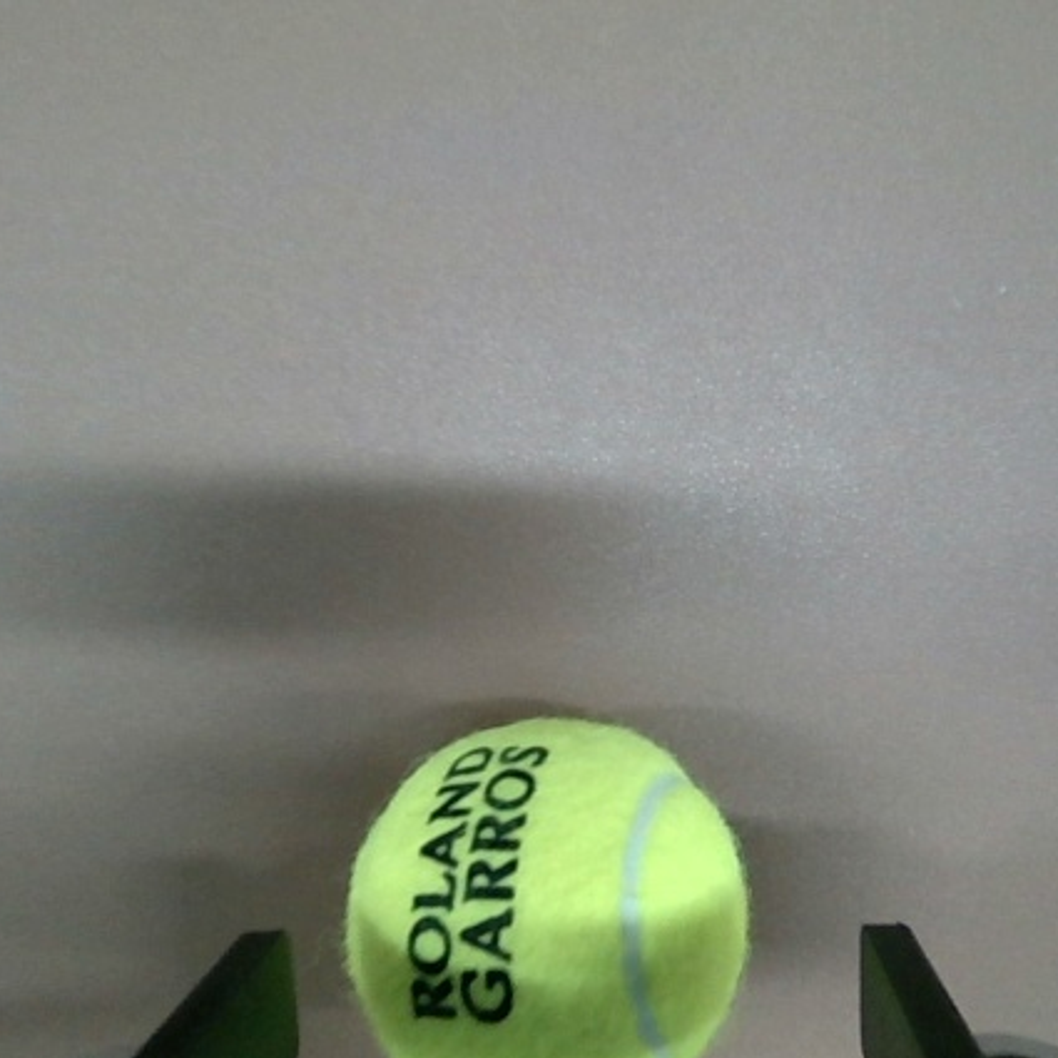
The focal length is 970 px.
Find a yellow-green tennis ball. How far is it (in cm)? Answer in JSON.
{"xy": [546, 932], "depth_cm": 13.7}
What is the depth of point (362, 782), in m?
0.192
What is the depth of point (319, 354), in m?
0.184
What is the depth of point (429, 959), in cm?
14.0
